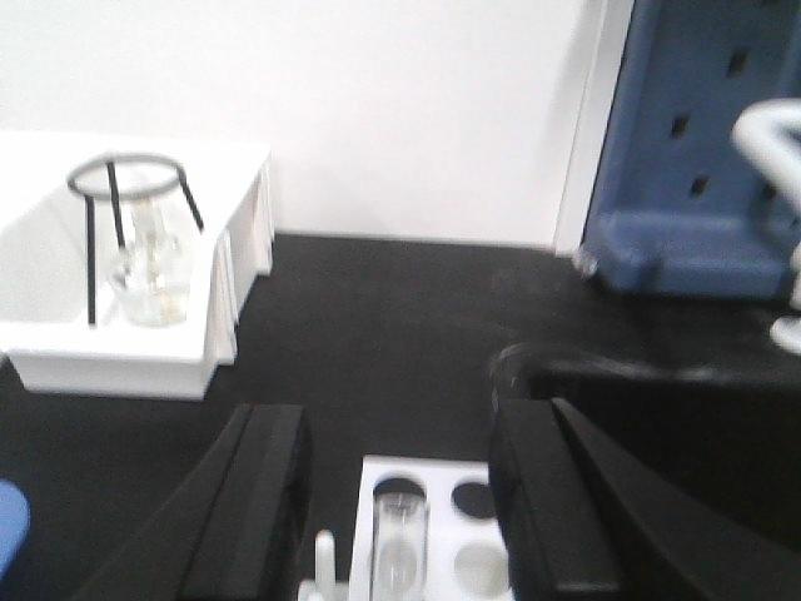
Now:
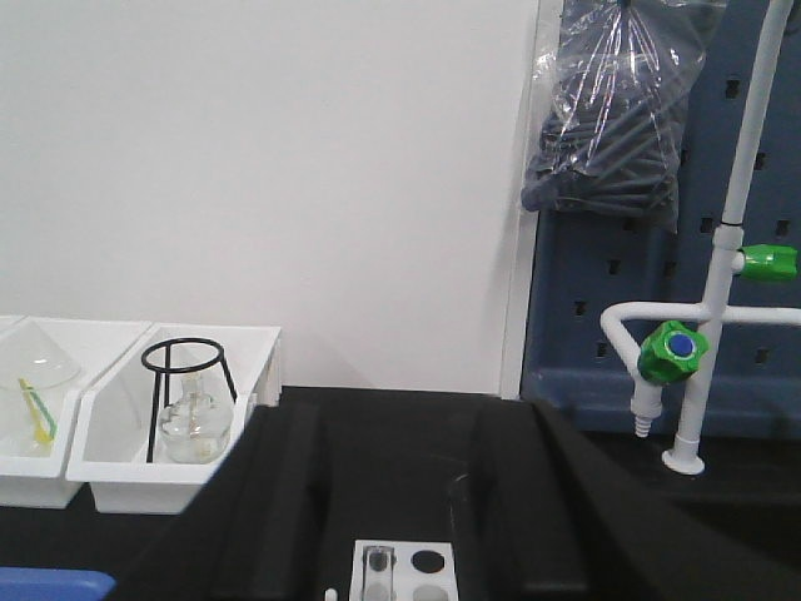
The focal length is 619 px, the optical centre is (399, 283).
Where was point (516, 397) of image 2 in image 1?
[577, 249]
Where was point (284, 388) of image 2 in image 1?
[278, 237]
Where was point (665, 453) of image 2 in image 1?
[779, 323]
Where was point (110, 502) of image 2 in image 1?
[42, 377]
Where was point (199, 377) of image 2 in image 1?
[155, 209]
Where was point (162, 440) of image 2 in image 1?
[113, 295]
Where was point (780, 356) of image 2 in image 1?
out of view
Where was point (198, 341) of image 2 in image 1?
[150, 157]
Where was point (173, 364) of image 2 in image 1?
[121, 196]
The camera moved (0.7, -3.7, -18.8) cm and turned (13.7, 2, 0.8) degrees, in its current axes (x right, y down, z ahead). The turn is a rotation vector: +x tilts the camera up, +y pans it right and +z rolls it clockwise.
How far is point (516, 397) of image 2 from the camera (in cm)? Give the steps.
In image 1: (577, 249)
Lens distortion: small
With the camera's turn undone = (577, 249) rotated by (-13.7, -2, -0.8) degrees = (557, 396)
Disparity in x = 557 − 516 = 41 px
Pixels from centre = 557 − 399 = 158 px
Depth = (focal length × move right − pixels from centre × move ahead) ÷ disparity = (619 × 0.7 − 158 × (-18.8)) ÷ 41 = (433.3 − (-2970.4)) ÷ 41 = 3403.7 ÷ 41 = 83.0 cm
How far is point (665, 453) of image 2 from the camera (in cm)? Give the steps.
In image 1: (779, 323)
Lens distortion: small
With the camera's turn undone = (779, 323) rotated by (-13.7, -2, -0.8) degrees = (767, 469)
Disparity in x = 767 − 665 = 102 px
Pixels from centre = 767 − 399 = 368 px
Depth = (focal length × move right − pixels from centre × move ahead) ÷ disparity = (619 × 0.7 − 368 × (-18.8)) ÷ 102 = (433.3 − (-6918.4)) ÷ 102 = 7351.7 ÷ 102 = 72.1 cm
